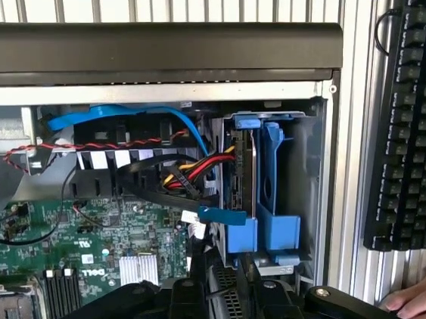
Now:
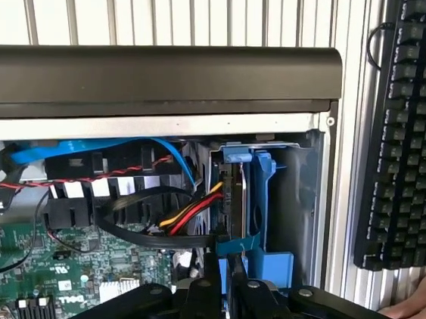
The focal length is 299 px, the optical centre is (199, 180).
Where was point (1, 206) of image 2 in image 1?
[40, 166]
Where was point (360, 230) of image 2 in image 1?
[370, 211]
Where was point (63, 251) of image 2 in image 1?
[87, 226]
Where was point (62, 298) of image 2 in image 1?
[85, 271]
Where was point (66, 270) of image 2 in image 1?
[88, 245]
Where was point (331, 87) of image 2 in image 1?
[332, 57]
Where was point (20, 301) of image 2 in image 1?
[48, 271]
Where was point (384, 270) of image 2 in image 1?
[395, 253]
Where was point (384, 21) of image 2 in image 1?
[391, 8]
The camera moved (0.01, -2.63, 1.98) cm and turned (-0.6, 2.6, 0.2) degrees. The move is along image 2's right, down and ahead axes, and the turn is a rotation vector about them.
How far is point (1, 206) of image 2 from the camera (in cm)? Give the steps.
Same point in image 1: (40, 166)
Lens distortion: small
Without the rotation = (40, 166) rotated by (0.6, -2.6, -0.2) degrees = (22, 163)
Disparity in y = 163 − 206 = -43 px
Pixels from centre = 163 − 180 = -17 px
Depth = (focal length × move down − pixels from centre × move ahead) / disparity = (299 × (-2.63) − (-17) × 1.98) / (-43) = (-786.37 − (-33.66)) / (-43) = -752.71 / (-43) = 17.5 cm
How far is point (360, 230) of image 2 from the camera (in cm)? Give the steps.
Same point in image 1: (370, 211)
Lens distortion: small
Without the rotation = (370, 211) rotated by (0.6, -2.6, -0.2) degrees = (352, 207)
Disparity in y = 207 − 230 = -23 px
Pixels from centre = 207 − 180 = 27 px
Depth = (focal length × move down − pixels from centre × move ahead) / disparity = (299 × (-2.63) − 27 × 1.98) / (-23) = (-786.37 − 53.46) / (-23) = -839.83 / (-23) = 36.5 cm
